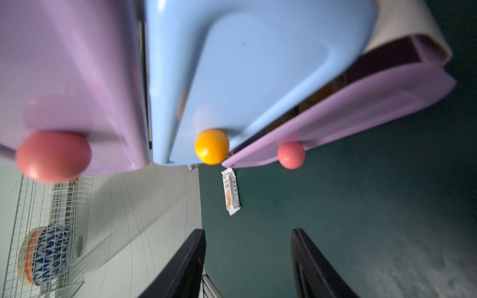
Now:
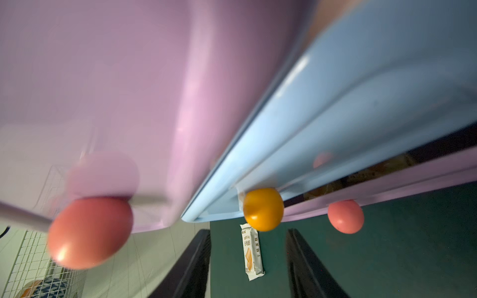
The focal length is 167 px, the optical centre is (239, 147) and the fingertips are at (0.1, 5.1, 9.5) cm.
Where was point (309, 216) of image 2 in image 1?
[271, 161]
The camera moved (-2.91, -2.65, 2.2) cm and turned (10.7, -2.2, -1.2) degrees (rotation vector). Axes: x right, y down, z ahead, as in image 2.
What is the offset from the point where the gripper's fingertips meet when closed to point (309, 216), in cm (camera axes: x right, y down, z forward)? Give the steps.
Match in image 1: (271, 161)
Lens distortion: small, but non-square pixels can throw off triangulation
Estimated depth ≈ 19.7 cm
Right of the camera ≈ 8.2 cm
Down from the camera ≈ 7.6 cm
Offset = (right, down, depth) - fingertips = (8.2, 7.6, 19.7) - (0.1, 5.1, 9.5) = (8.1, 2.5, 10.2) cm
Would the fingertips close on that exact spot? no
